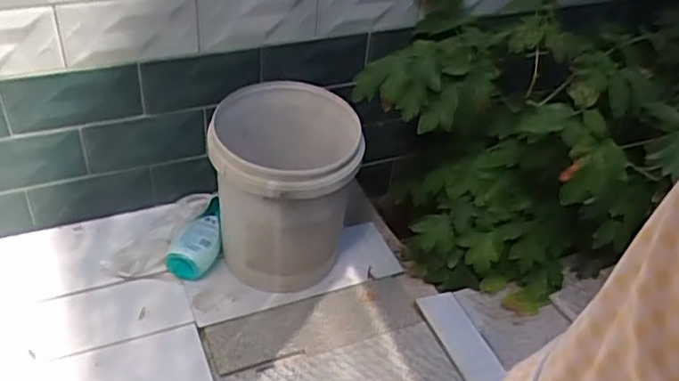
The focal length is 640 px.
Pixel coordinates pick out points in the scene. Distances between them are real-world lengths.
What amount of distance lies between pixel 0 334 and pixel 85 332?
16.2 centimetres

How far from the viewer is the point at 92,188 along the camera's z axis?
156.5 centimetres

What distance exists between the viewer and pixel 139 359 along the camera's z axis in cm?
131.6

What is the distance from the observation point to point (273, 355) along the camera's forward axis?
1.399m

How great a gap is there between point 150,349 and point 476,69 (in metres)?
0.950

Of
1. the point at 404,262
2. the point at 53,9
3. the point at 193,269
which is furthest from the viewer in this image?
the point at 404,262

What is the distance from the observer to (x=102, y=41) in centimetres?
130.0

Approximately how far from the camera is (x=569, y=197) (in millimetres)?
1295

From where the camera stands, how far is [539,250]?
5.068 feet

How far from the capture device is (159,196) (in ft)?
5.526

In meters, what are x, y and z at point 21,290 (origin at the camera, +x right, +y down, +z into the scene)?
(-0.697, 0.220, 1.405)

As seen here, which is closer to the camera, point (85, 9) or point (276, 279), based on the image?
point (85, 9)

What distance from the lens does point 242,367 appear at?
52.88 inches

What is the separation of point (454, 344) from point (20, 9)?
1130 millimetres

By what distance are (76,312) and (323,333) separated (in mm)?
542

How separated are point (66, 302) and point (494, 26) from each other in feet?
4.442

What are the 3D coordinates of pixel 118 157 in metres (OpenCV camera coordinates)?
(-0.535, -0.081, 1.552)

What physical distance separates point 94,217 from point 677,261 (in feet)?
5.143

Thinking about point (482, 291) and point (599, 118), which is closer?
point (599, 118)

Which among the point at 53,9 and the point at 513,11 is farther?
the point at 513,11

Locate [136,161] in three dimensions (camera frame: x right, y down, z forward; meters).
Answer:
(-0.500, -0.071, 1.580)

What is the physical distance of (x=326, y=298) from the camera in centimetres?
156.0

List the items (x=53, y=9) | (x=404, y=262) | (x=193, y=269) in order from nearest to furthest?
(x=53, y=9) → (x=193, y=269) → (x=404, y=262)
